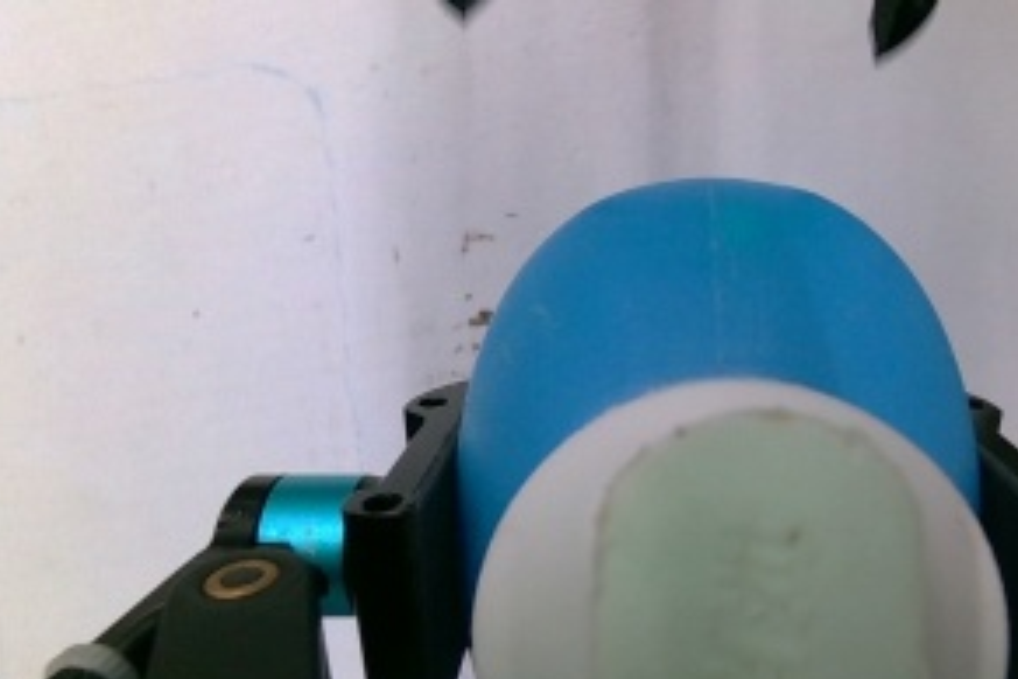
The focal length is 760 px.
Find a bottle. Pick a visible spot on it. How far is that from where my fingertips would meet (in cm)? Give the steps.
Where the fingertips would meet: pixel (691, 470), depth ≈ 11.4 cm
Bottle: pixel (708, 334), depth ≈ 8.0 cm
Ahead = object depth − fingertip depth = 8.0 − 11.4 = -3.4 cm
Right of the fingertips ≈ -0.1 cm
Down from the fingertips ≈ -1.6 cm
Distance = √(ahead² + right² + down²) = √((-3.4)² + (-0.1)² + (-1.6)²) = 3.8 cm
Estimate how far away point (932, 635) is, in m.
0.066
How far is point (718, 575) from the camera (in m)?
0.062
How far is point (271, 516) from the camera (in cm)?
8.7
